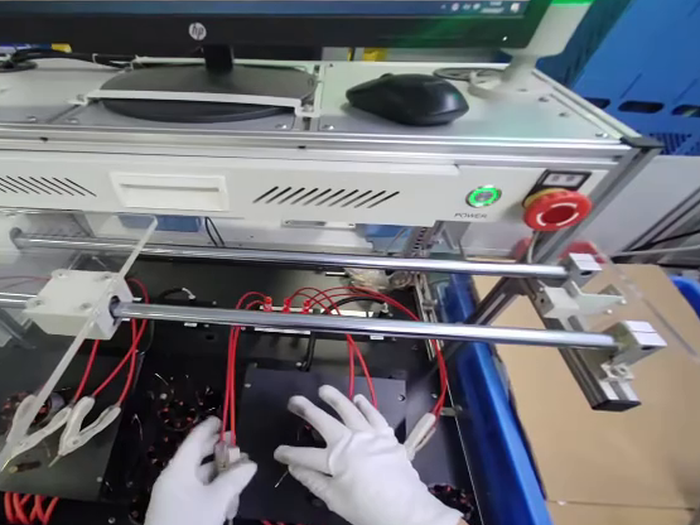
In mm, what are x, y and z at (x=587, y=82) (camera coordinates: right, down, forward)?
(325, -333, 723)

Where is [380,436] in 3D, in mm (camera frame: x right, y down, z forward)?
(26, 197, 329)

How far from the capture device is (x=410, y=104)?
337 millimetres

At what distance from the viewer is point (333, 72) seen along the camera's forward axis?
48.2 centimetres

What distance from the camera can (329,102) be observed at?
38.5cm

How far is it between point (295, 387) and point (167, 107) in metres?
0.372

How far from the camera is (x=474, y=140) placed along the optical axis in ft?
1.097

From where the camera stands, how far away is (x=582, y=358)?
1.079ft

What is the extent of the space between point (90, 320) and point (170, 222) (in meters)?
0.723

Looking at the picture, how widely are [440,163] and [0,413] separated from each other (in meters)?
0.522

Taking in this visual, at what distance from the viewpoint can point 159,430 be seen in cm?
41.5

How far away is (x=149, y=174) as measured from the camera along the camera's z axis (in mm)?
296

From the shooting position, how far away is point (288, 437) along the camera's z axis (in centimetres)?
36.0

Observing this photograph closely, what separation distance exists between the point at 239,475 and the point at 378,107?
41.2cm

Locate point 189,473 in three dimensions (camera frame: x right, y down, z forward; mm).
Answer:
(-124, 221, 268)

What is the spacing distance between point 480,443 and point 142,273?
0.641 metres

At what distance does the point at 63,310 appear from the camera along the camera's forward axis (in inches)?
8.93
